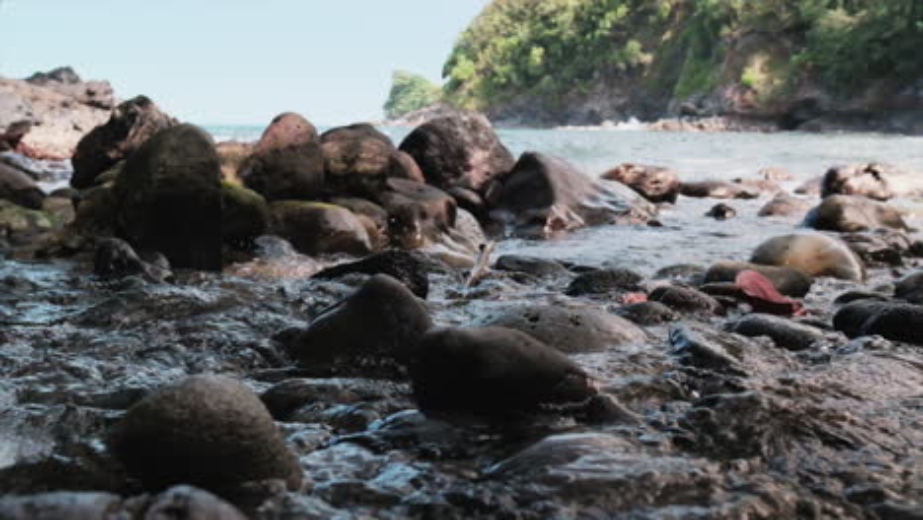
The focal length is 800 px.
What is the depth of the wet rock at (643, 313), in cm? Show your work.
Edge pixels: (620, 316), (676, 312)
True span ≈ 31.3 cm
Apparent span = sqrt((676 - 620)^2 + (316 - 312)^2) = 56 px
Depth = focal length * true span / apparent span = 800 * 31.3 / 56 = 447.1 cm
